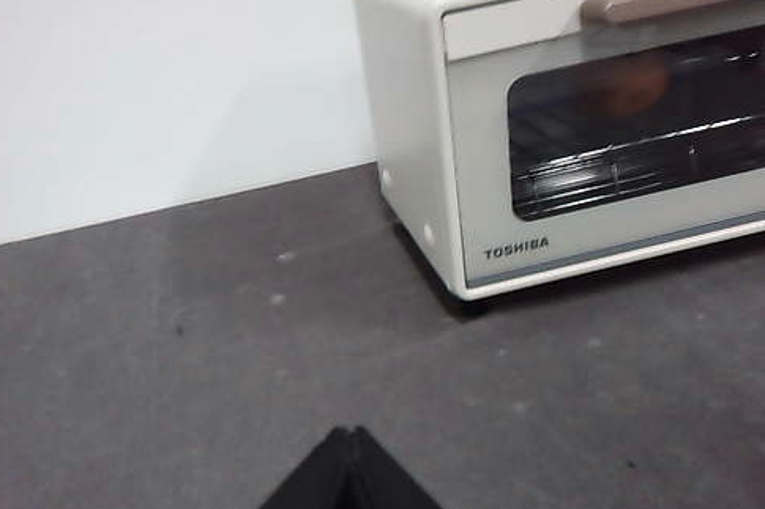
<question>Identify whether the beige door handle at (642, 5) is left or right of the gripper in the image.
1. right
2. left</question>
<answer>1</answer>
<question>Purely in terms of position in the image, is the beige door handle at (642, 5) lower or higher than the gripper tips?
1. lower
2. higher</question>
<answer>2</answer>
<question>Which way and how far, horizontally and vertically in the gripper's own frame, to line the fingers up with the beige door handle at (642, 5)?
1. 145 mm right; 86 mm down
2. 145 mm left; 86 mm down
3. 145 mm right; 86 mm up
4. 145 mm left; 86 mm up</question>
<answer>3</answer>
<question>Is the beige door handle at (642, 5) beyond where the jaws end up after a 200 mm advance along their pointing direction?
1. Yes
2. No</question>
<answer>1</answer>
